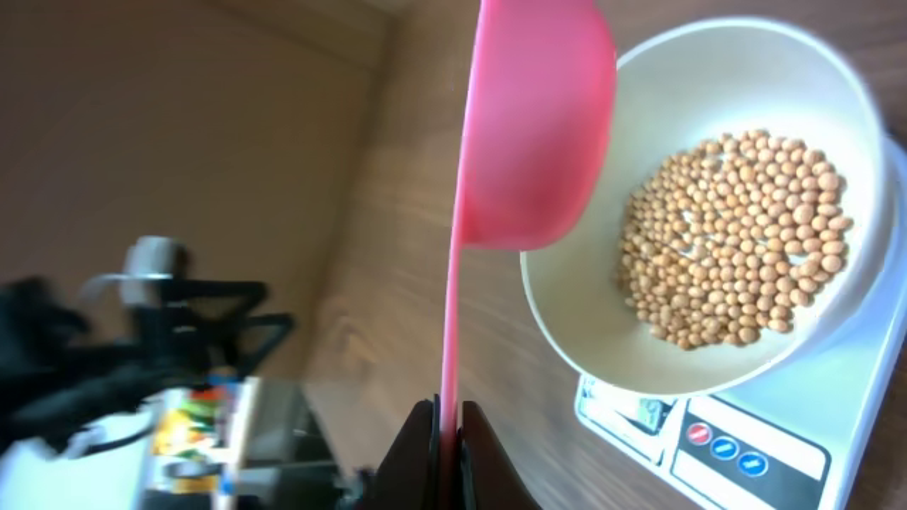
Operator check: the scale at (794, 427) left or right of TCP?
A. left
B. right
B
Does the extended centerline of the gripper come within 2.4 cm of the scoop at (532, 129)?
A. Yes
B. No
B
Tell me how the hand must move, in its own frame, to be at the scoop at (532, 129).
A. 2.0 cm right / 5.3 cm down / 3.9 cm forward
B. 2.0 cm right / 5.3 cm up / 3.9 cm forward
B
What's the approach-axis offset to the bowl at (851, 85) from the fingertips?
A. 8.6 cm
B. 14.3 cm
A
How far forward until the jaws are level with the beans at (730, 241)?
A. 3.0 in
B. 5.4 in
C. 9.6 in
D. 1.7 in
B
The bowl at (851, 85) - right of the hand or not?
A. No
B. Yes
B
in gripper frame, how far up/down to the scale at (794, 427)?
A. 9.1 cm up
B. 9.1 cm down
B
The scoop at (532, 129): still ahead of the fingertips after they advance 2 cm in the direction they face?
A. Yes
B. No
A
